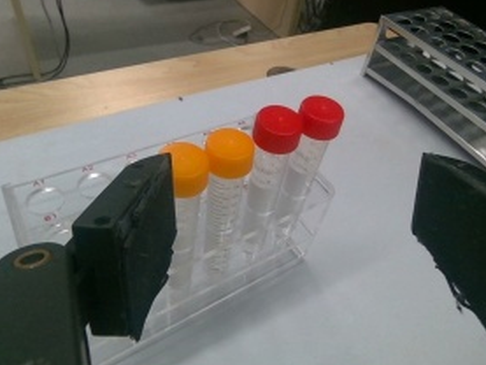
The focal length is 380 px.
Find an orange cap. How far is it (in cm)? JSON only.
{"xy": [190, 162], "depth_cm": 14.6}
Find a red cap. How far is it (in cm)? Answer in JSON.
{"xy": [278, 127], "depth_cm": 16.0}
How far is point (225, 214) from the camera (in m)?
0.179
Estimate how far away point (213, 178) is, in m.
0.161
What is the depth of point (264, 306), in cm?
23.9
